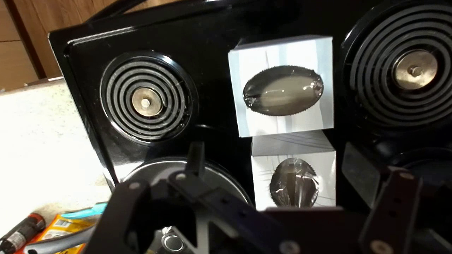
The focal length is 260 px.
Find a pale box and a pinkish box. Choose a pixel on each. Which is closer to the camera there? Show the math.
Pale box: at (295, 177), depth: about 35.9 cm
Pinkish box: at (282, 90), depth: about 31.8 cm
Compare the depths: 31.8 < 35.9
Answer: pinkish box
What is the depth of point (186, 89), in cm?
46.2
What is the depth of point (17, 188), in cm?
66.0
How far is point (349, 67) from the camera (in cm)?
41.6
